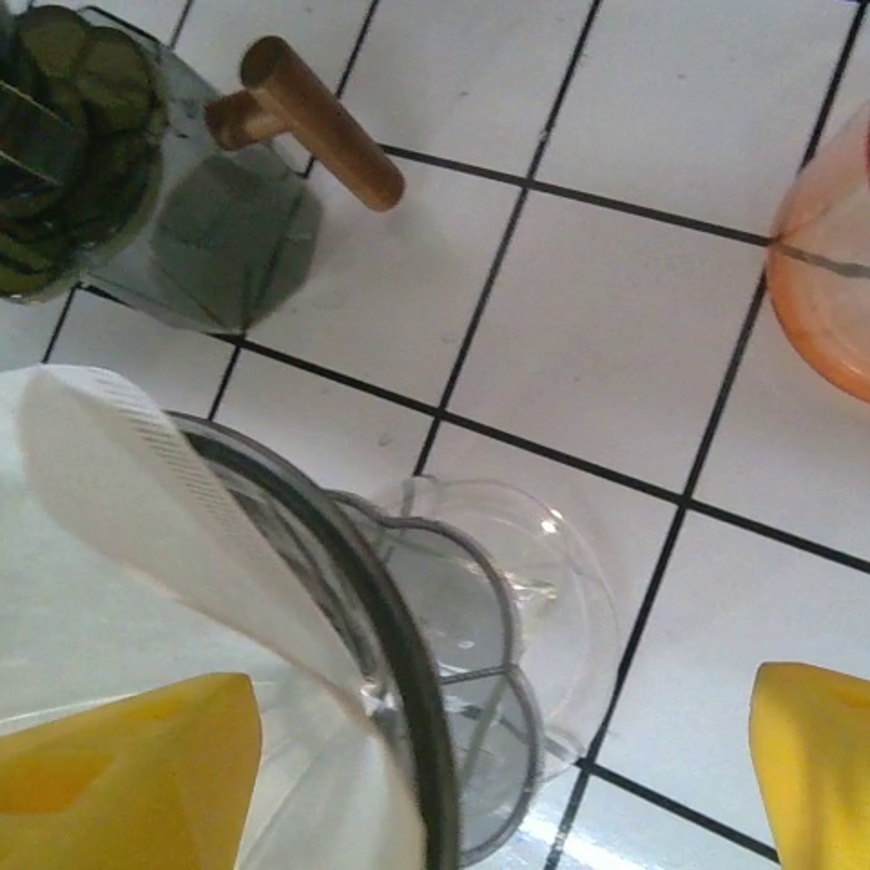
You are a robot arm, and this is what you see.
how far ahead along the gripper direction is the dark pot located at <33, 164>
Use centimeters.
10.1 cm.
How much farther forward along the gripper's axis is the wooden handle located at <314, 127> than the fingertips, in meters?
0.189 m.
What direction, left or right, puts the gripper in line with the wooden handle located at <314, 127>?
Left.
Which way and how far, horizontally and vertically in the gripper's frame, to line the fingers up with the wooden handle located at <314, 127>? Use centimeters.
Left by 5.9 cm; up by 6.0 cm.
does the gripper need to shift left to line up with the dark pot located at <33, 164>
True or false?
True.
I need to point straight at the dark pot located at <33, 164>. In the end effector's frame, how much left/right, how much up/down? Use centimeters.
Left by 10.3 cm; up by 5.7 cm.
